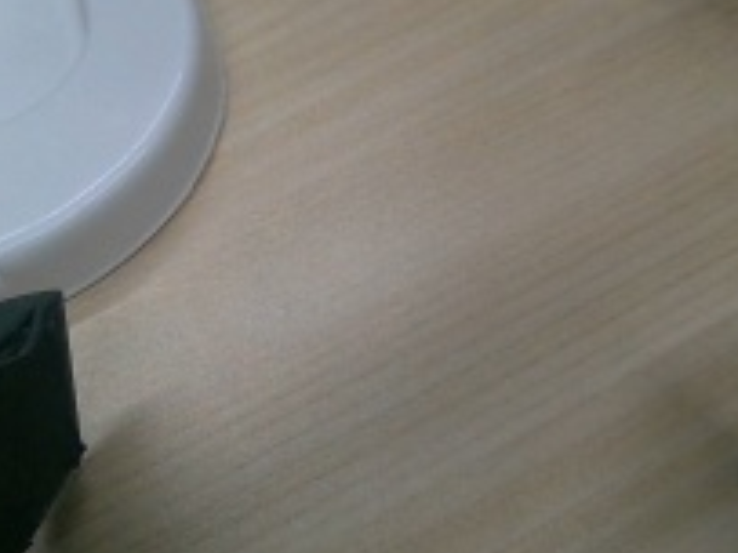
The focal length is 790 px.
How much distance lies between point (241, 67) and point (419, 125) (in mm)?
32

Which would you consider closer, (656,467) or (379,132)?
(656,467)

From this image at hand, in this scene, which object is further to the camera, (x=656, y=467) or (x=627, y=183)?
(x=627, y=183)

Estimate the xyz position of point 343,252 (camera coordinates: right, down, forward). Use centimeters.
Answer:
(-0.4, -0.3, 11.7)

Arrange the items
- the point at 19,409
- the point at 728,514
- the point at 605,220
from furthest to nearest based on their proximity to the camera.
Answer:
1. the point at 605,220
2. the point at 728,514
3. the point at 19,409

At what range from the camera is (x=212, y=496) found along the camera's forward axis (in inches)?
3.94

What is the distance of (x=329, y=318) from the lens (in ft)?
0.37

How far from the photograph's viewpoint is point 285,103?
130mm

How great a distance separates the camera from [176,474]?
3.99 inches

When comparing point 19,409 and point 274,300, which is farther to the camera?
point 274,300

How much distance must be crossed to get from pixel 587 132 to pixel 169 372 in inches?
2.94

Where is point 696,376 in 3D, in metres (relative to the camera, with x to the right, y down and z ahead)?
(0.045, 0.014, 0.109)

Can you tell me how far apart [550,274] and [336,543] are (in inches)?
1.92

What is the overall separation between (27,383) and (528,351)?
0.07m

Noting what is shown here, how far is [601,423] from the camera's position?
0.345 feet

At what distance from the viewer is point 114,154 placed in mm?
109

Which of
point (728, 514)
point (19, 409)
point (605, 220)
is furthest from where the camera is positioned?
point (605, 220)

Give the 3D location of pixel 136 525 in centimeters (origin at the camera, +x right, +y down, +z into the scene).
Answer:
(-2.9, 3.2, 9.8)

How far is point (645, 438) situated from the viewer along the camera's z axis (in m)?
0.10

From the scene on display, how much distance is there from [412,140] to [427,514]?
0.192ft

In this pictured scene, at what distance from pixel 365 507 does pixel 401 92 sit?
0.07m

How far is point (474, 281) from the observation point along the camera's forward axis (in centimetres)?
11.5

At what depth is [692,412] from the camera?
106mm
